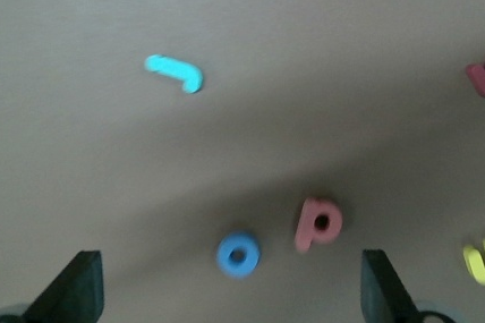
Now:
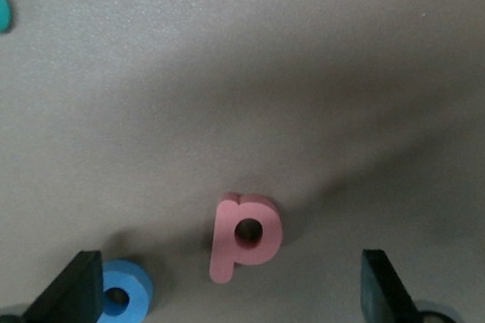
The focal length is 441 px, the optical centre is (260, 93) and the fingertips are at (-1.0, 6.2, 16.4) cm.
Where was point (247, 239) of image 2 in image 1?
[320, 226]
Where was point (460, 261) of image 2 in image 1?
[441, 252]
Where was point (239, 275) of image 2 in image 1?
[312, 248]
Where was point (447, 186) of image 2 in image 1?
[437, 205]
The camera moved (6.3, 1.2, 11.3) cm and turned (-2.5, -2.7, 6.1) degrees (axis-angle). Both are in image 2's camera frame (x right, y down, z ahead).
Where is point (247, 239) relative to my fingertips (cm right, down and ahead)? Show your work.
Match in image 1: (320, 226)
Lens distortion: small
Without the rotation = (320, 226) rotated by (2.5, 2.7, -6.1) degrees = (353, 198)
Shift in x = 353 - 247 = 106 px
Pixels from centre = 353 - 260 = 93 px
Depth = (focal length · move right - pixels from centre · move ahead) / shift = (441 · 6.3 - 93 · 11.3) / 106 = (2778.3 - 1050.9) / 106 = 1727.4 / 106 = 16.3 cm
Right of the camera = (x - centre x) · depth / focal length = (247 - 260) · 16.3 / 441 = -0.5 cm
Down from the camera = (y - centre y) · depth / focal length = (239 - 93) · 16.3 / 441 = 5.4 cm
From the fingertips = (right, down, depth) - fingertips = (-0.5, 5.4, 16.3) - (-1.0, 6.2, 16.4) = (0.5, -0.8, -0.1) cm
Between the fingers? yes
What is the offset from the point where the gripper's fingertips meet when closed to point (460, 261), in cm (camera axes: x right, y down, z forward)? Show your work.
Match in image 1: (441, 252)
Lens distortion: small
Without the rotation = (441, 252) rotated by (2.5, 2.7, -6.1) degrees = (478, 213)
Shift in y = 213 - 261 = -48 px
Pixels from centre = 213 - 93 = 120 px
Depth = (focal length · move down - pixels from centre · move ahead) / shift = (441 · 1.2 - 120 · 11.3) / (-48) = (529.2 - 1356) / (-48) = -826.8 / (-48) = 17.2 cm
Right of the camera = (x - centre x) · depth / focal length = (460 - 260) · 17.2 / 441 = 7.8 cm
Down from the camera = (y - centre y) · depth / focal length = (261 - 93) · 17.2 / 441 = 6.6 cm
From the fingertips = (right, down, depth) - fingertips = (7.8, 6.6, 17.2) - (-1.0, 6.2, 16.4) = (8.8, 0.4, 0.8) cm
Between the fingers? no
